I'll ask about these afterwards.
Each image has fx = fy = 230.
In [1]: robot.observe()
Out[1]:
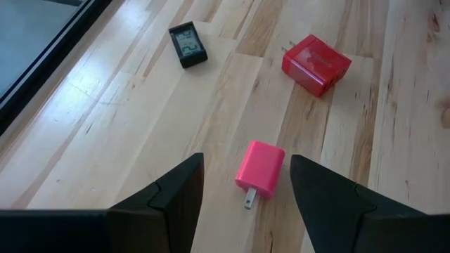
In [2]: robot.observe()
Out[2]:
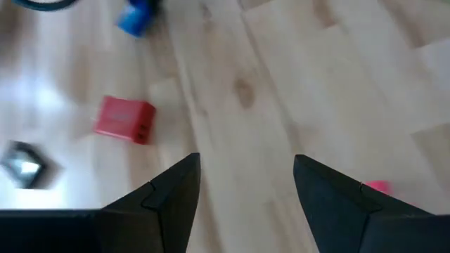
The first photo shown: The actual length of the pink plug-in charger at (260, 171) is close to 2.2in.
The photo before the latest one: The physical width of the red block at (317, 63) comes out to 2.4in.
